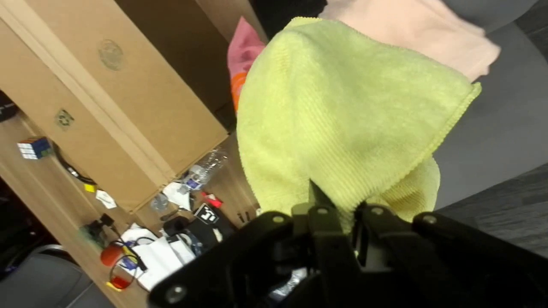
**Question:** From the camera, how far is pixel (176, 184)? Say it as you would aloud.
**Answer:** ninety-nine centimetres

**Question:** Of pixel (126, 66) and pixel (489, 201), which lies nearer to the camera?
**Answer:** pixel (126, 66)

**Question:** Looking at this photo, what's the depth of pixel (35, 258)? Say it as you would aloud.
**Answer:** one hundred fifty-seven centimetres

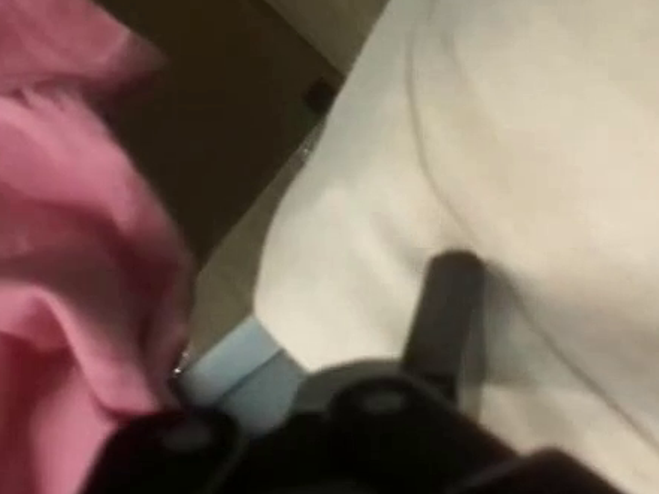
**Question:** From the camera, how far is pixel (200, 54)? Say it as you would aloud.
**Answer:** fifty-four centimetres

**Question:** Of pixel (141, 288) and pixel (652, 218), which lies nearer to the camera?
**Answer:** pixel (652, 218)

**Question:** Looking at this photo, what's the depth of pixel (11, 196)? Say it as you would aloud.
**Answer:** twenty-five centimetres

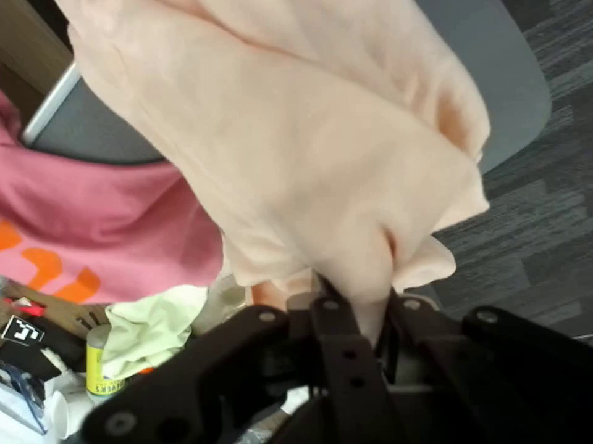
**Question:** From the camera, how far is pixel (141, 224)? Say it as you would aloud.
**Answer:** thirty centimetres

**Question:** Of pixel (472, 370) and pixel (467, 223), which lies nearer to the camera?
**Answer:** pixel (472, 370)

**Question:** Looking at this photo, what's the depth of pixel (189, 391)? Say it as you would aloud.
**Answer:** nine centimetres

